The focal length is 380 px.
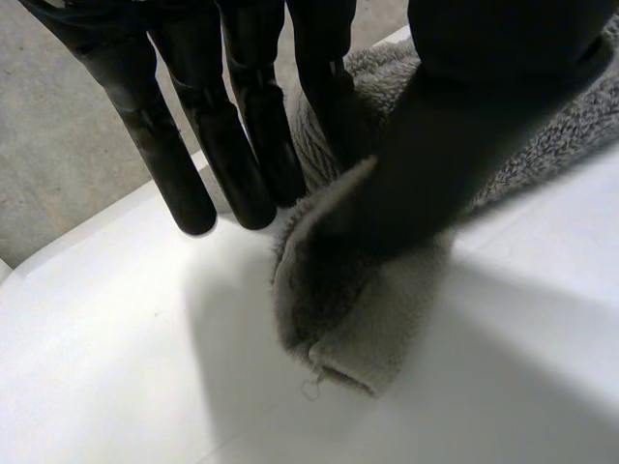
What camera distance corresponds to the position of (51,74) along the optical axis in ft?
1.631

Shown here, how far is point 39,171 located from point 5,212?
0.073m

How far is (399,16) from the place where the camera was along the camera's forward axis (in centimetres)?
65.6

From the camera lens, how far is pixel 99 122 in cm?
53.3

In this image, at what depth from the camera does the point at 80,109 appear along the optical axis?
20.48 inches

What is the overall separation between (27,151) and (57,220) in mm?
102

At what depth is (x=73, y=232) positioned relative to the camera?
537 millimetres

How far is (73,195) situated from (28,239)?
89 millimetres

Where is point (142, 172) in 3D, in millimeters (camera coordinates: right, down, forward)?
(-254, -95, 573)

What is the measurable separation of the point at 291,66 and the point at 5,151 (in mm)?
423

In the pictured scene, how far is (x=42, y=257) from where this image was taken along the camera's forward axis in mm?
488

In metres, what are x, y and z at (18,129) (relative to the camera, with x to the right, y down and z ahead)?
(-0.388, -0.142, 0.501)

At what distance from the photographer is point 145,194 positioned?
52.6 centimetres

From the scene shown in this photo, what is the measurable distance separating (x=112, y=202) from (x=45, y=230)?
9.9 centimetres

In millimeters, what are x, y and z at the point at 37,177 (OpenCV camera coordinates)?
(-381, -81, 524)

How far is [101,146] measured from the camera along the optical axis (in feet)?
1.779

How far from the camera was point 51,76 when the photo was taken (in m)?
0.498
